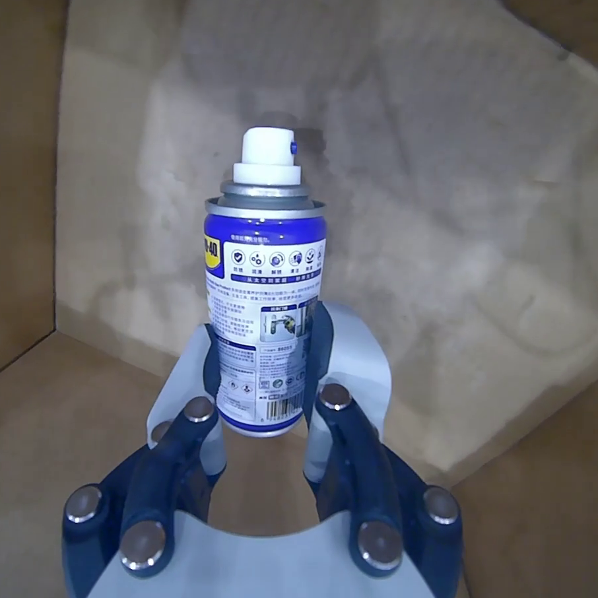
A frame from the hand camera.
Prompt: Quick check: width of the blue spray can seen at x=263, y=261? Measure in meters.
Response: 0.038 m

